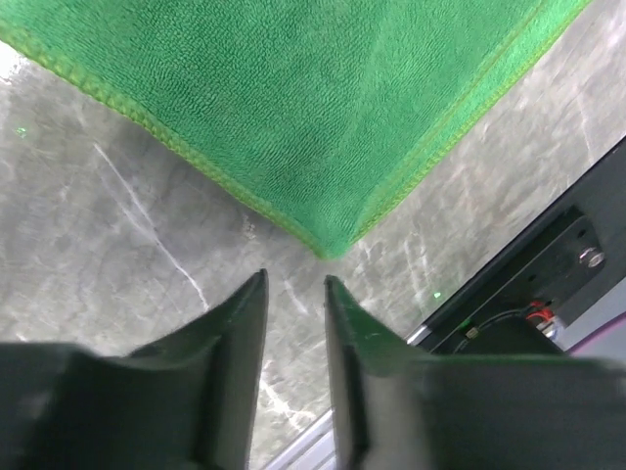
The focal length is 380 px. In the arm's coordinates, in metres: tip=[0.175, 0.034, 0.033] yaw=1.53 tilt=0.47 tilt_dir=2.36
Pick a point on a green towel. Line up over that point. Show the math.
Green towel: at (318, 107)
Spot straight below the gripper: (277, 243)
Error right in the image ≈ 0.017 m
Error up in the image ≈ 0.061 m
Image right, in the arm's axes = (cos(yaw), sin(yaw)) = (cos(1.53), sin(1.53)) = (0.041, 0.999)
Image up, in the arm's axes = (-sin(yaw), cos(yaw)) = (-0.999, 0.041)
Move = error right × image right + error up × image up = 0.017 × (0.041, 0.999) + 0.061 × (-0.999, 0.041) = (-0.060, 0.019) m
Goal = tip + move = (0.175, 0.034) + (-0.060, 0.019) = (0.115, 0.053) m
Distance to move = √((-0.060)² + 0.019²) = 0.063 m
Lined up before the move (within 0.02 m)? 0.063 ≥ 0.02, so no
